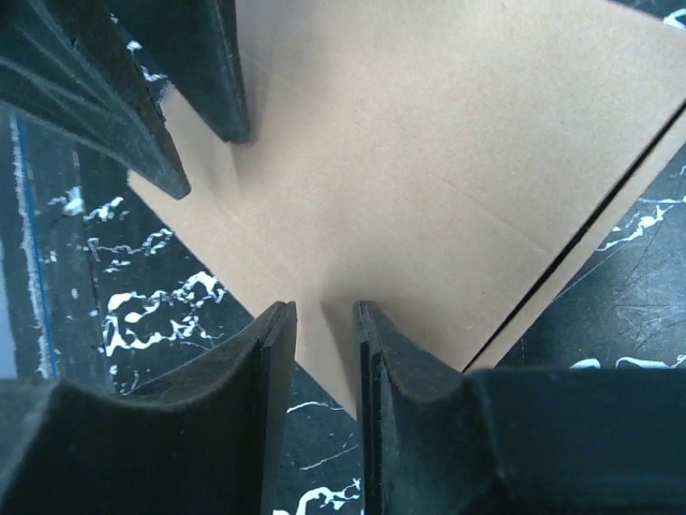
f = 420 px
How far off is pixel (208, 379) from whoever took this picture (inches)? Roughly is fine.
3 in, roughly.

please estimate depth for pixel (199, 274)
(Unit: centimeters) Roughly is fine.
25 cm from the camera.

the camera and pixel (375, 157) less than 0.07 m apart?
Nope

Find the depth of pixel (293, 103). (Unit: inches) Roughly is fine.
Estimated at 7 in.

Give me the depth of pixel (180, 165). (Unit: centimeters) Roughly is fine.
It's 15 cm away.

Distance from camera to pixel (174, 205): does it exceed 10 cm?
Yep

